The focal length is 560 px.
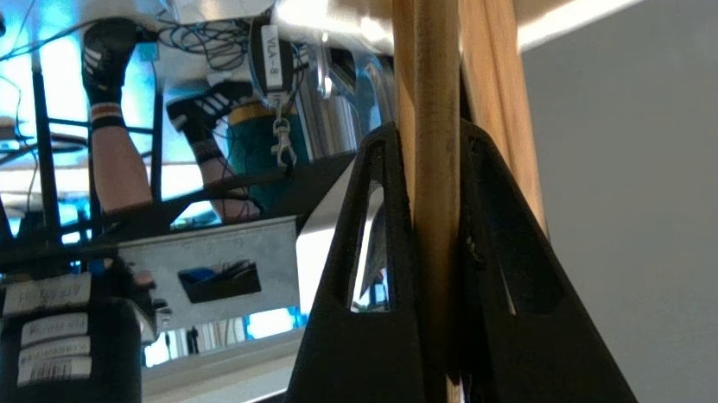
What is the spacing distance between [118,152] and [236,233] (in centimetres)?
104.3

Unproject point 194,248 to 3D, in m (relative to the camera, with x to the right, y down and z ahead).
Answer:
(-0.106, 0.030, 0.362)

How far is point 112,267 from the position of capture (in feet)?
1.183

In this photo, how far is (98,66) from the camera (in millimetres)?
1208

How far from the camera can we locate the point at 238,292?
42.3cm

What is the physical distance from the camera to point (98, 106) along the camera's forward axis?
4.182 ft

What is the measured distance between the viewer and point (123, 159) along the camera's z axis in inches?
50.34

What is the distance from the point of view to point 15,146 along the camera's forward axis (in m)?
1.656

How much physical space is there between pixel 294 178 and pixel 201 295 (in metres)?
0.120

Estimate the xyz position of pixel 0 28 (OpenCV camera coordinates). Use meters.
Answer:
(-0.723, -0.349, 1.110)

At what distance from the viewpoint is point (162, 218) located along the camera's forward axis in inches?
14.04

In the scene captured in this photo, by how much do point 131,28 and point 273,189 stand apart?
99.3 cm

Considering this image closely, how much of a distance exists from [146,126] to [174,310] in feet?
3.931

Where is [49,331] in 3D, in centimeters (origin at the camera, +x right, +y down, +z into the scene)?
(-18.8, 7.9, 34.5)

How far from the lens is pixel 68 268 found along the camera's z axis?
351mm

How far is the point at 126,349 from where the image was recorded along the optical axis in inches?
14.31

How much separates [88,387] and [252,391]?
0.688 m
